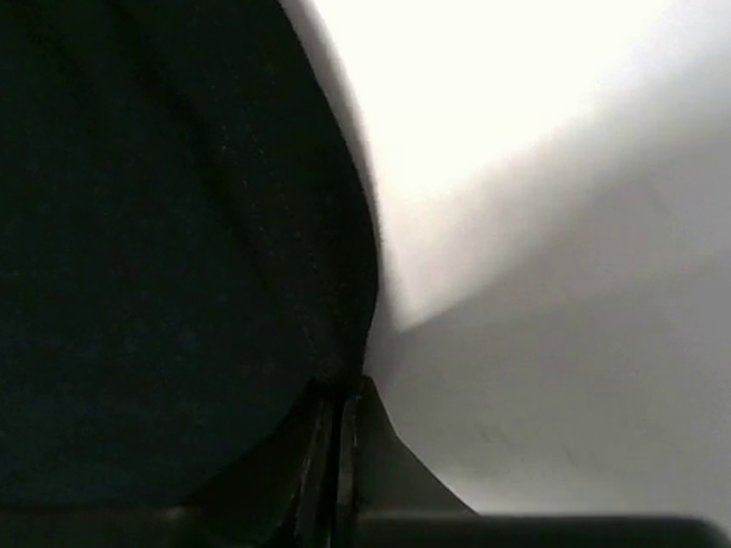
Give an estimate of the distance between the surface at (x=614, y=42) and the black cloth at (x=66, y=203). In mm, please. 113 mm
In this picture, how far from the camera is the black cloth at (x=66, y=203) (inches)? 5.8 in
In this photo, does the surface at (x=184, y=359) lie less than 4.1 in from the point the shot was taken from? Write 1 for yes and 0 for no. 0
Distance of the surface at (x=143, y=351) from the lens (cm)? 16.4 cm
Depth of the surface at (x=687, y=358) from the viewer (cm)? 11.8 cm
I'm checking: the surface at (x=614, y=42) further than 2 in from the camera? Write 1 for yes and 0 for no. 1
